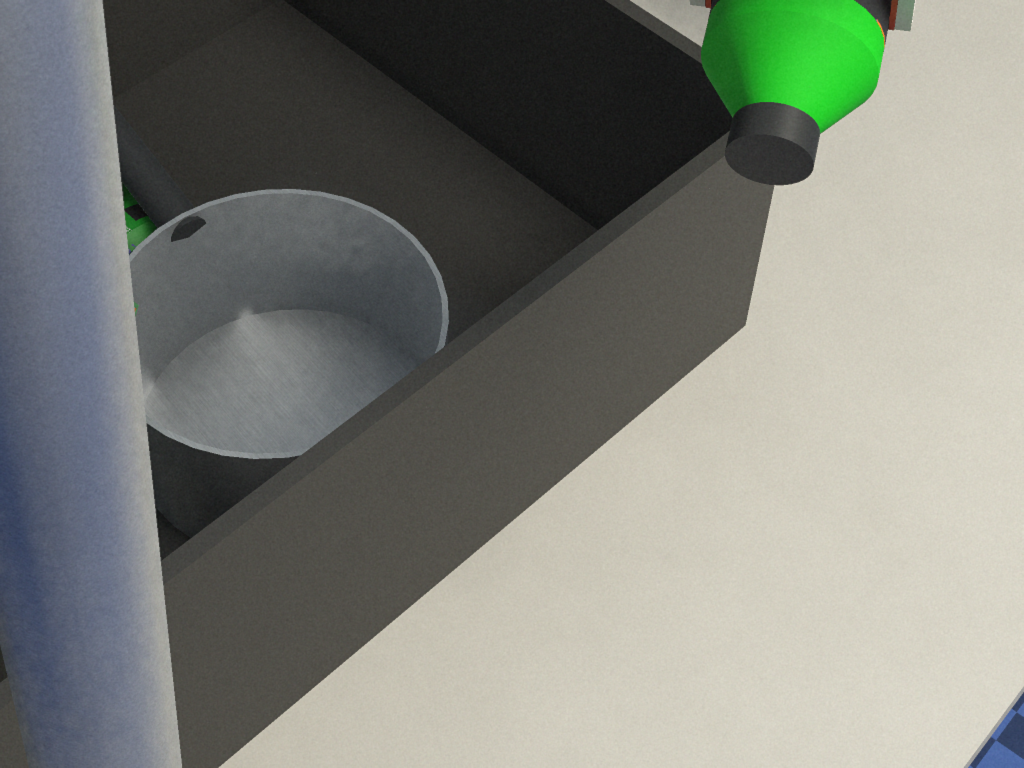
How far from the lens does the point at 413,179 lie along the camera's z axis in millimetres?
1027

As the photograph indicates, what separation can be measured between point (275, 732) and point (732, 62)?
1.333 feet

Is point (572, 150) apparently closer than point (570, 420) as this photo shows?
No

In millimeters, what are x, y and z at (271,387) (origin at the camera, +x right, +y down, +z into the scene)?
(-130, 2, 922)

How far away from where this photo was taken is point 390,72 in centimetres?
107.5

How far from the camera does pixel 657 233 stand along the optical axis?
0.806 m

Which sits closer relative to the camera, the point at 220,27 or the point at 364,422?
the point at 364,422

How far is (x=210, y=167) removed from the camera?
102.9 centimetres

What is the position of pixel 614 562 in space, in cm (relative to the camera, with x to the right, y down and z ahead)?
(5.2, 9.1, 87.1)

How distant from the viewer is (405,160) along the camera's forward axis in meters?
1.036

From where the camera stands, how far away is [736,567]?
0.871 metres

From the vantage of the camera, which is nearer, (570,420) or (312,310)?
(570,420)

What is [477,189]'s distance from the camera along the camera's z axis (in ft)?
3.355

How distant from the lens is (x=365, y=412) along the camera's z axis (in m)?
0.715

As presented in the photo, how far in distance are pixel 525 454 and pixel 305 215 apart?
0.577 feet

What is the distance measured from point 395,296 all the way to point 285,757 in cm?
25.2

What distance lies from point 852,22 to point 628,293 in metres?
0.275
